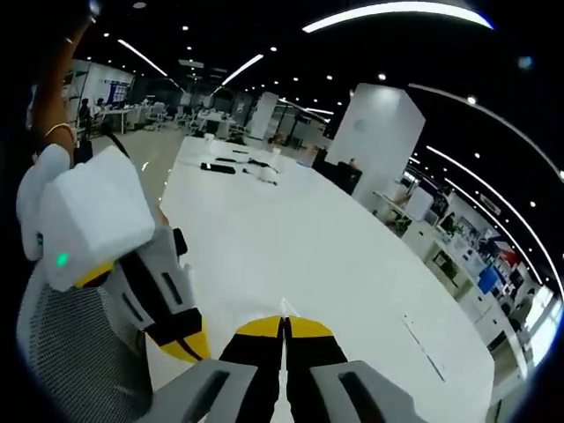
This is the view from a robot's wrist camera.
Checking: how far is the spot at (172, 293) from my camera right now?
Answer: 11.3 cm.
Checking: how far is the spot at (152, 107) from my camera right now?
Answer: 332.2 cm.
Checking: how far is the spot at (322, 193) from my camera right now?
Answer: 106.5 cm.
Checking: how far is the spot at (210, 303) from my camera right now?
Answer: 27.6 cm.
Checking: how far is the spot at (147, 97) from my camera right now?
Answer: 325.9 cm.
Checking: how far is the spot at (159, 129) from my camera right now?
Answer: 359.1 cm.
